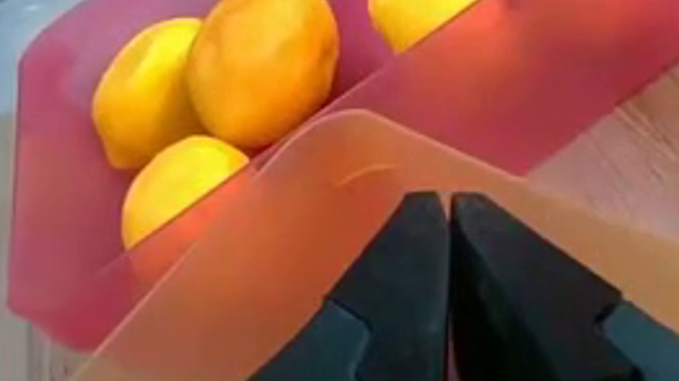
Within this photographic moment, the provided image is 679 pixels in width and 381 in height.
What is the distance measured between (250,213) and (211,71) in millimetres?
109

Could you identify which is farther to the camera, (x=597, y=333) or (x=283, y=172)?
(x=283, y=172)

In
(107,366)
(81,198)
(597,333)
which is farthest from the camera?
(81,198)

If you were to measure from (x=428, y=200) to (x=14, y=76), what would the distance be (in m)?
0.434

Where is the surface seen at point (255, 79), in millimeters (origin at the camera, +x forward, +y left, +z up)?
(304, 30, 41)

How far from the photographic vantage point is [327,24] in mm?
328

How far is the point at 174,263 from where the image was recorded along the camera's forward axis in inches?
9.06

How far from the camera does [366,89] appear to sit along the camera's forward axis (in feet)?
0.716

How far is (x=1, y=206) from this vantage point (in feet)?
1.445

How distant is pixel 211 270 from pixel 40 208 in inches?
4.20

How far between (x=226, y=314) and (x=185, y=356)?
0.014 meters

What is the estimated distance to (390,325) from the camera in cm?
7.2

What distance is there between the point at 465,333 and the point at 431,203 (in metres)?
0.017

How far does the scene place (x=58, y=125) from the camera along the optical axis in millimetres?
353

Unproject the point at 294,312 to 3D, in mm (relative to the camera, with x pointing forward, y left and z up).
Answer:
(221, 11, -30)

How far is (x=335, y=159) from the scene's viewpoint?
8.51 inches

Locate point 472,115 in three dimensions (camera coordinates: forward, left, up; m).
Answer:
(0.239, -0.038, 0.022)

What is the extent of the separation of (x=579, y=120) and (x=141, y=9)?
0.689 ft

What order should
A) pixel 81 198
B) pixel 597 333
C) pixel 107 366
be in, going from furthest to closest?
pixel 81 198 > pixel 107 366 > pixel 597 333

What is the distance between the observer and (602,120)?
261mm

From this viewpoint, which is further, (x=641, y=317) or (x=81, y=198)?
(x=81, y=198)

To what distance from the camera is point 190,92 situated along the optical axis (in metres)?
0.321

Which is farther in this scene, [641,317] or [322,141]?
[322,141]
